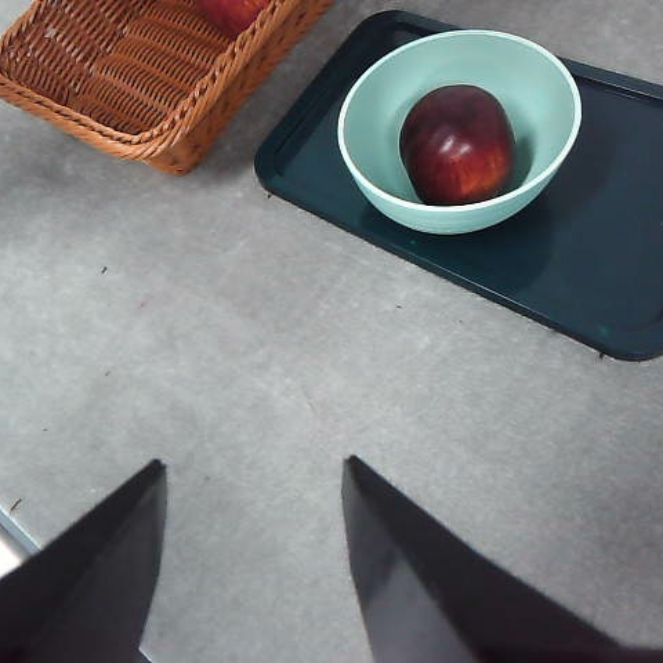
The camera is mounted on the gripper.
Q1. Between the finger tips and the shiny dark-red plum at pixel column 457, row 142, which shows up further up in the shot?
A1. the shiny dark-red plum at pixel column 457, row 142

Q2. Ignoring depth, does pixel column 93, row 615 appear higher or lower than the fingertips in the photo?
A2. lower

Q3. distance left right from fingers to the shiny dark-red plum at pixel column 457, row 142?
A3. 10.4 centimetres right

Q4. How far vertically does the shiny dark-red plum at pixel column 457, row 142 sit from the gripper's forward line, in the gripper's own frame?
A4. 4.6 centimetres up

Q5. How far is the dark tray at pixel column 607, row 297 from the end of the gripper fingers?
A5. 27.2 centimetres

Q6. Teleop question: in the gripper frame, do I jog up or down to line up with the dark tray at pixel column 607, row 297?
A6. down

